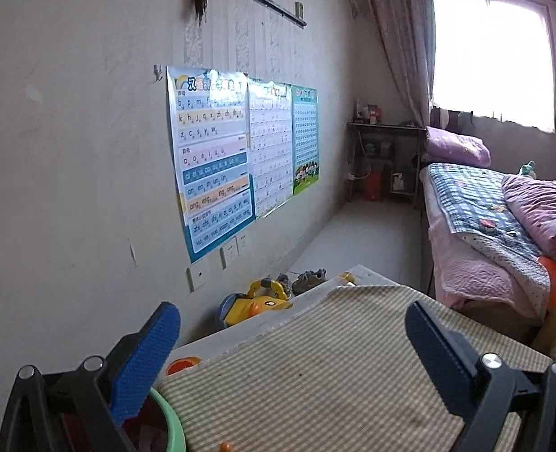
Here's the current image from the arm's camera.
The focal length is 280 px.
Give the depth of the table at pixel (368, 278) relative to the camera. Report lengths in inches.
24.6 in.
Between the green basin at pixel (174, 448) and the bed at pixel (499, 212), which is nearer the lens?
The green basin.
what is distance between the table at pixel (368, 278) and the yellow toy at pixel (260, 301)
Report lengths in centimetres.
45.2 cm.
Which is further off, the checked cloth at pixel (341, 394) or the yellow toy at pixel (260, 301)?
The yellow toy.
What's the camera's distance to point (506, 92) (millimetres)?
1792 mm.
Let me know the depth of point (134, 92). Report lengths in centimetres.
54.8 cm.
